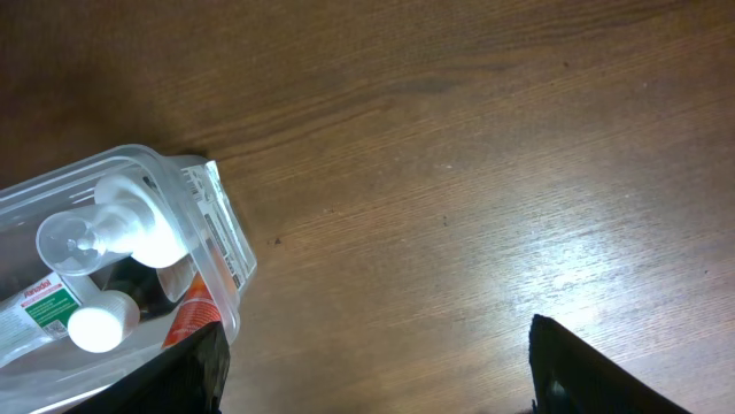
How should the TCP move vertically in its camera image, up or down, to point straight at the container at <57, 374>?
down
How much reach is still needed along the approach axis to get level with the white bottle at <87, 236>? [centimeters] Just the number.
7.4
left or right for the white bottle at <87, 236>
left
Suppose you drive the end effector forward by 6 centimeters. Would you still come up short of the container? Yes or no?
yes
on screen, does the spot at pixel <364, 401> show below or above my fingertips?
below
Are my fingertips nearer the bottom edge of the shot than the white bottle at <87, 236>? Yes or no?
yes
